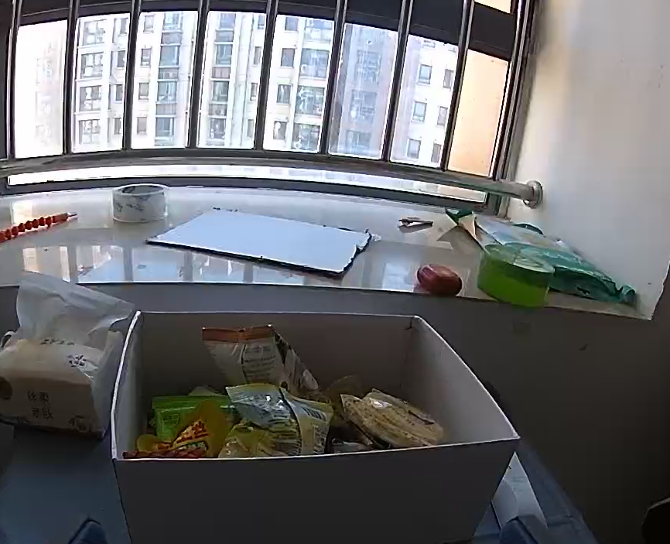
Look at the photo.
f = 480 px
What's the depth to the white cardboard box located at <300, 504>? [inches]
11.2 in from the camera.
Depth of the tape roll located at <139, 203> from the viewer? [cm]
Roughly 71.5 cm from the viewpoint.
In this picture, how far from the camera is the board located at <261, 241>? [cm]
I'd say 65.7 cm.
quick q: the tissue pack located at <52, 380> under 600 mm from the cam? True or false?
true
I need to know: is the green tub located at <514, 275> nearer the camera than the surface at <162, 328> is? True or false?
false
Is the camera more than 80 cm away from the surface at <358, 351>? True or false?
false
